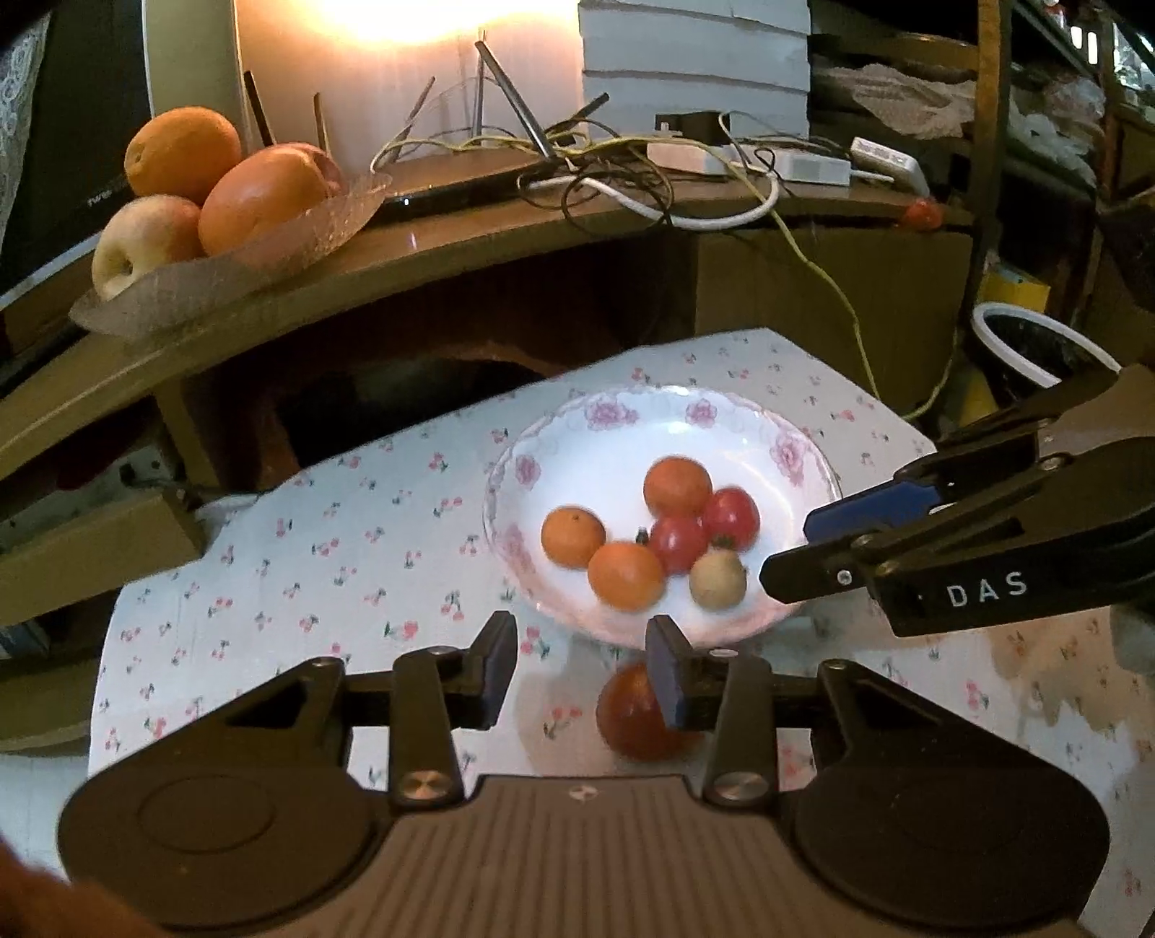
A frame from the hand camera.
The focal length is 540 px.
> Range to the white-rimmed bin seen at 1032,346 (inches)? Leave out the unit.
21.2
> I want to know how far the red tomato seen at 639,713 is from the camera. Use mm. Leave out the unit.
182
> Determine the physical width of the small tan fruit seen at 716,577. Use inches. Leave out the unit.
1.0
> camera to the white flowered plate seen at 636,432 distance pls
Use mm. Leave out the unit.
329
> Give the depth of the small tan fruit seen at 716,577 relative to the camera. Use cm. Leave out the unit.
22.9
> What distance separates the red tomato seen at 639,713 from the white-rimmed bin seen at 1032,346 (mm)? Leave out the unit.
772
